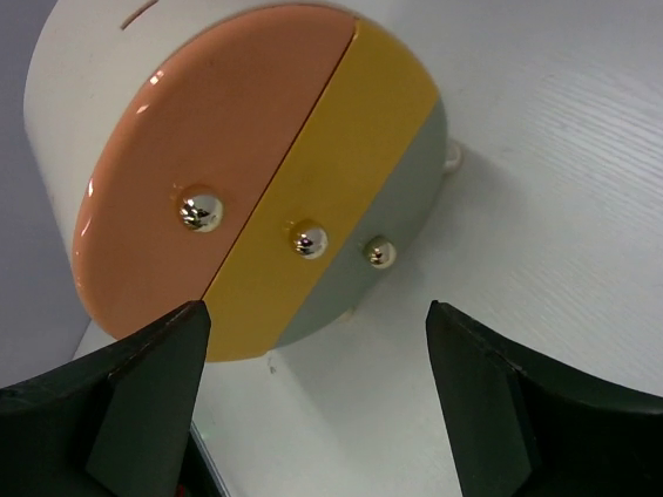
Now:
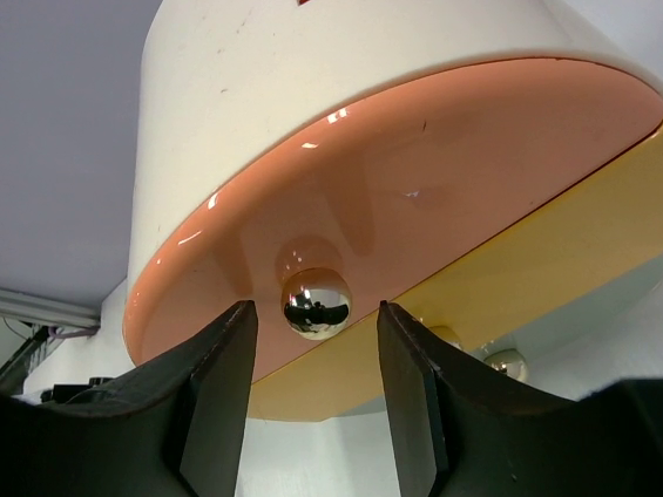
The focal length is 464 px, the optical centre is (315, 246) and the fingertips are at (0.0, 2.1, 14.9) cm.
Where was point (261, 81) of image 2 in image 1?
[108, 85]
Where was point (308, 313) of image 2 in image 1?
[196, 215]
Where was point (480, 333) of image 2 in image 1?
[340, 222]
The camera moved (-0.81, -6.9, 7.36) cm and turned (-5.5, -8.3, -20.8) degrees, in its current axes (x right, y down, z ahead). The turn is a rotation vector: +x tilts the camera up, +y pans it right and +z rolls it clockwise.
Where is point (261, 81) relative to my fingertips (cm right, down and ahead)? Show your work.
In image 1: (108, 85)
Lens distortion: small
With the camera's turn undone = (108, 85) rotated by (5.5, 8.3, 20.8) degrees = (253, -10)
Disparity in y = -10 - 81 = -91 px
Pixels from centre = -10 - 246 = -256 px
Depth = (focal length × move down - pixels from centre × move ahead) / disparity = (464 × (-6.9) - (-256) × 7.36) / (-91) = (-3201.6 - (-1884.16)) / (-91) = -1317.44 / (-91) = 14.5 cm
Right of the camera = (x - centre x) × depth / focal length = (261 - 315) × 14.5 / 464 = -1.7 cm
Down from the camera = (y - centre y) × depth / focal length = (81 - 246) × 14.5 / 464 = -5.2 cm
Offset = (right, down, depth) - fingertips = (-1.7, -5.2, 14.5) - (0.0, 2.1, 14.9) = (-1.7, -7.3, -0.4) cm
Is that point where the fingertips would close? no
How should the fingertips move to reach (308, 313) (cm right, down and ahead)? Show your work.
In image 1: (196, 215)
Lens distortion: small
With the camera's turn undone = (196, 215) rotated by (5.5, 8.3, 20.8) degrees = (289, 144)
Disparity in y = 144 - 313 = -169 px
Pixels from centre = 144 - 246 = -102 px
Depth = (focal length × move down - pixels from centre × move ahead) / disparity = (464 × (-6.9) - (-102) × 7.36) / (-169) = (-3201.6 - (-750.72)) / (-169) = -2450.88 / (-169) = 14.5 cm
Right of the camera = (x - centre x) × depth / focal length = (308 - 315) × 14.5 / 464 = -0.2 cm
Down from the camera = (y - centre y) × depth / focal length = (313 - 246) × 14.5 / 464 = 2.1 cm
Offset = (right, down, depth) - fingertips = (-0.2, 2.1, 14.5) - (0.0, 2.1, 14.9) = (-0.2, 0.0, -0.4) cm
Is that point where the fingertips would close? yes
